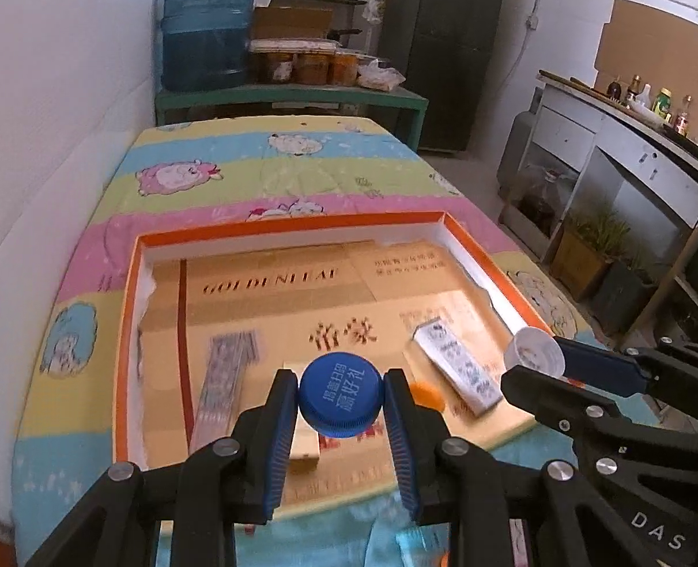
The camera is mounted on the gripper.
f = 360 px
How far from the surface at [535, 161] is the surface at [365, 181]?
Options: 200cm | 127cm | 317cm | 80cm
127cm
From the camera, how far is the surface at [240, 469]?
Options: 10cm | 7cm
7cm
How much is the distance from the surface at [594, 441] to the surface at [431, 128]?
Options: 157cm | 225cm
225cm
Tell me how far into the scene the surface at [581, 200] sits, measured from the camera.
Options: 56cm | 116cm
116cm
